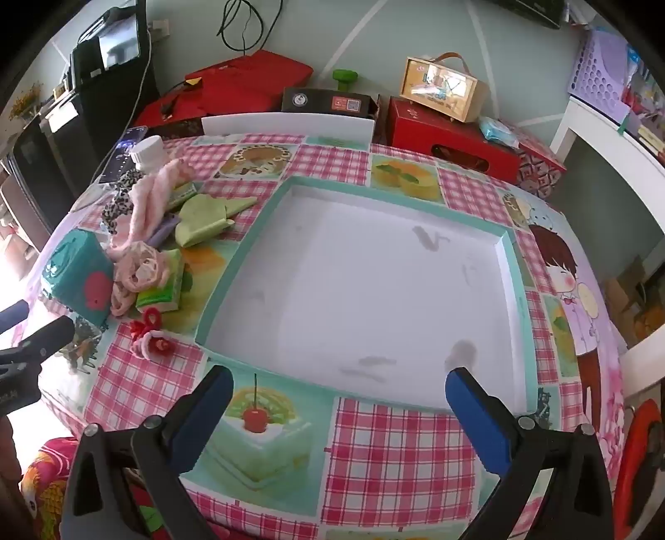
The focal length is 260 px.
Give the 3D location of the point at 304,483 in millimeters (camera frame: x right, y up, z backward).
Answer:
(-24, -138, -147)

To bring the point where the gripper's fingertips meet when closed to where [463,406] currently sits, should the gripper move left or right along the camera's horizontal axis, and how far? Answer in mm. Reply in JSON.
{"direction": "right", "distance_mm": 47}

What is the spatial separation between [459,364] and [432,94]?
64.0 cm

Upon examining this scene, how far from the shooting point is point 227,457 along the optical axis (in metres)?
0.152

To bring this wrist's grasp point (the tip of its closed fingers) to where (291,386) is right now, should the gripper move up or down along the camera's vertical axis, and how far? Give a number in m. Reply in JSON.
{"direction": "down", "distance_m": 0.038}

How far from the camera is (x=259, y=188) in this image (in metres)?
0.325

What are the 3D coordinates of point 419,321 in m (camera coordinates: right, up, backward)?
(0.076, -0.027, -0.227)

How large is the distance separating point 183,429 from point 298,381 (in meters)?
0.126

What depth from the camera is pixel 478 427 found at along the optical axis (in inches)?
2.75

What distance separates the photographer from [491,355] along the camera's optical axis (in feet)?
0.692

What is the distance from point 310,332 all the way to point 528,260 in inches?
12.56

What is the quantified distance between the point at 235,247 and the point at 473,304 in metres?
0.264

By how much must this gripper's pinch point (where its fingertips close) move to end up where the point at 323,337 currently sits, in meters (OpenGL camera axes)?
(-0.013, -0.001, -0.084)

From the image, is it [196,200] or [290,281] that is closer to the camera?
[290,281]

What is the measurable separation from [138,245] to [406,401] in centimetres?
29.2

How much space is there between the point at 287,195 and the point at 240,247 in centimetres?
11.1

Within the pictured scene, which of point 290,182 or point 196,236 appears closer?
point 196,236

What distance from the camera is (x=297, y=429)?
171 mm

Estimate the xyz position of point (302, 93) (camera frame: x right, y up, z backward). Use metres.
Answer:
(-0.071, 0.406, -0.398)

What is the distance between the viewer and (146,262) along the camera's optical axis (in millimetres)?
199

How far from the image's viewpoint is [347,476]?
0.497 ft

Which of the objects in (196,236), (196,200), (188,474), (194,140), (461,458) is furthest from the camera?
(194,140)

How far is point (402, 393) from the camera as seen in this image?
19.0 centimetres

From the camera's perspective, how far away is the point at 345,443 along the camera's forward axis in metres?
0.167

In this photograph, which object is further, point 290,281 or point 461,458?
point 290,281

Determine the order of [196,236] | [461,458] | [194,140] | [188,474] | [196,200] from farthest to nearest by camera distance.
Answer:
[194,140], [196,200], [196,236], [461,458], [188,474]

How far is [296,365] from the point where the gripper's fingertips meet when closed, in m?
0.080
